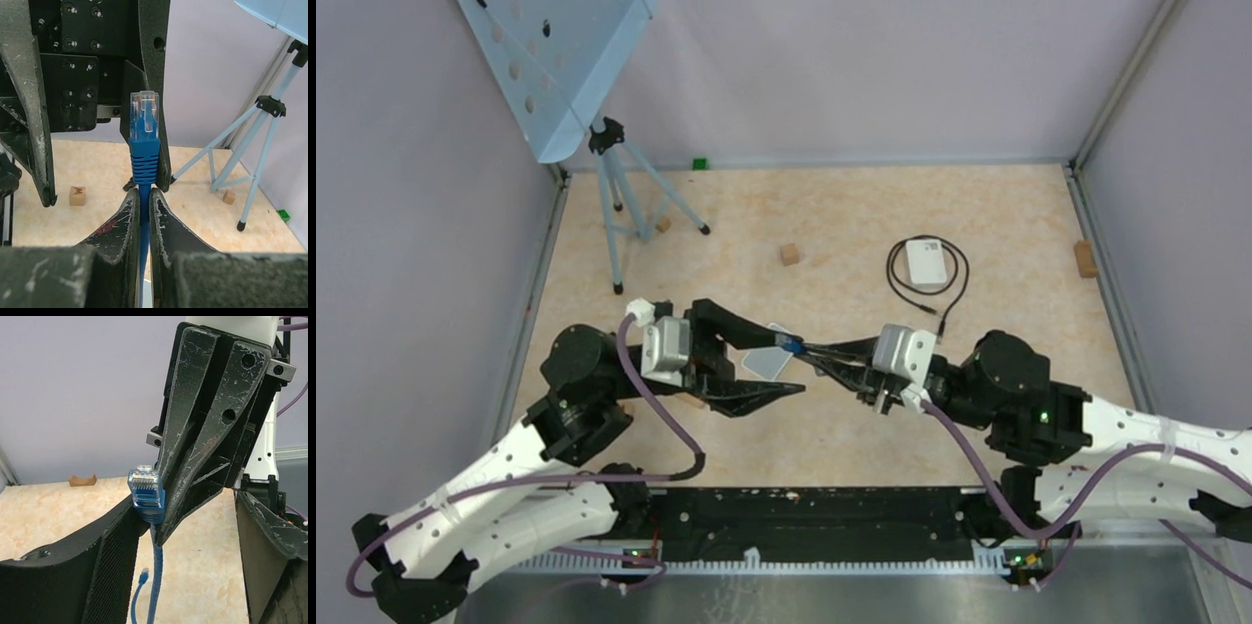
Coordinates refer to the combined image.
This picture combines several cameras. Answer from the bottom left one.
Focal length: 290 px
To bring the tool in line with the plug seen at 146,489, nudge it left.
